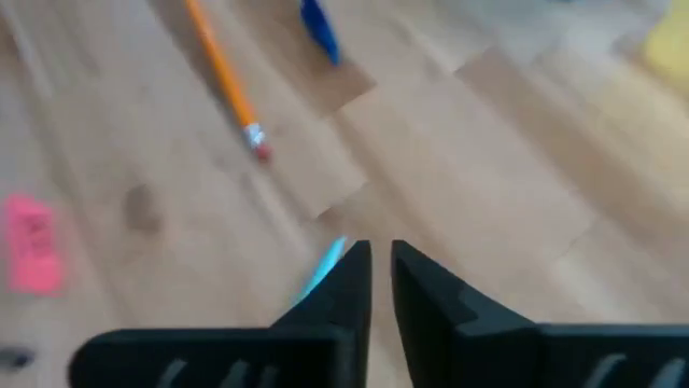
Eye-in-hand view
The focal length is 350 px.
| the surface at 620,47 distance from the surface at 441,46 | 0.113 m |
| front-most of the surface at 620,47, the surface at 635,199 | the surface at 635,199 |
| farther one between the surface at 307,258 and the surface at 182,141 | the surface at 182,141 |
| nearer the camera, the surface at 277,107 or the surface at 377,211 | the surface at 377,211 |
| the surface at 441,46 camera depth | 0.224 m |
